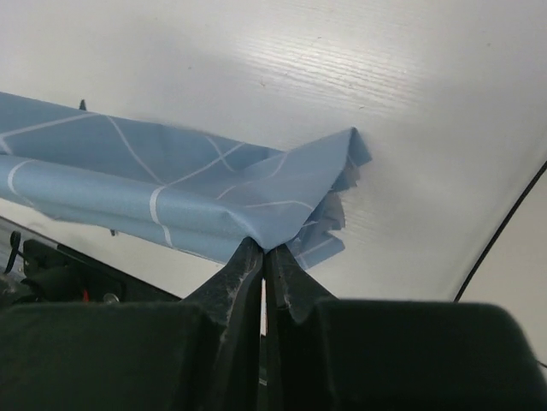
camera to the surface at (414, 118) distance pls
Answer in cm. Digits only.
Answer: 31.7
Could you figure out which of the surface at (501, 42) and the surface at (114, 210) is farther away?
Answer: surface at (501, 42)
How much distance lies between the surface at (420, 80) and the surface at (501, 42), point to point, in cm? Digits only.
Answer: 6.7
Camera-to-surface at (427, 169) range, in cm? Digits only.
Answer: 32.4
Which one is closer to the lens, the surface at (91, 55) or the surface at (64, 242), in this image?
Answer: surface at (91, 55)
